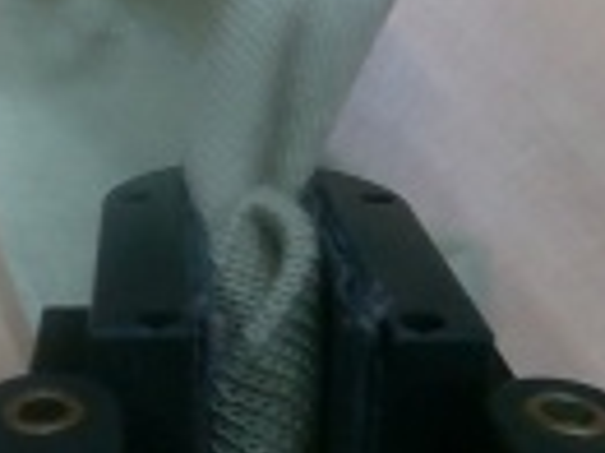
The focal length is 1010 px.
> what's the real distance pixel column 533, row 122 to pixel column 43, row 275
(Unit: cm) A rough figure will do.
7 centimetres
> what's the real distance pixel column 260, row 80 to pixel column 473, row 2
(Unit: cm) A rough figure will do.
6 centimetres
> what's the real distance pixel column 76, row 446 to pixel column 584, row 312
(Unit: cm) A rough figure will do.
8 centimetres
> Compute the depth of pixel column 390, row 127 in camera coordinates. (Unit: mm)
134 millimetres
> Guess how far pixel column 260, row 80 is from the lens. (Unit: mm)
97 millimetres
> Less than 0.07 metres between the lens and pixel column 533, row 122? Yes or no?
no
